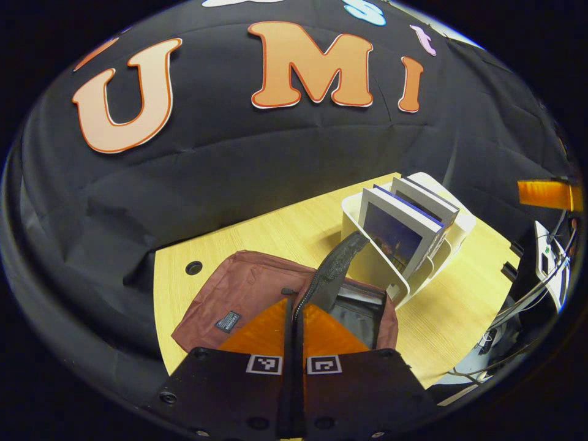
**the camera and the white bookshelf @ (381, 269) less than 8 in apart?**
nope

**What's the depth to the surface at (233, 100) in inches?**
13.7 in

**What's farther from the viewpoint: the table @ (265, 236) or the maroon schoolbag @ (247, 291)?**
the table

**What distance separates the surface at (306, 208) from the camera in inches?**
26.7 in

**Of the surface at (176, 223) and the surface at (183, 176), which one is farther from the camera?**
the surface at (176, 223)

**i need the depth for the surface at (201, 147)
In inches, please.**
15.8 in

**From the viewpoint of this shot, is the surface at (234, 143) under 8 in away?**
nope

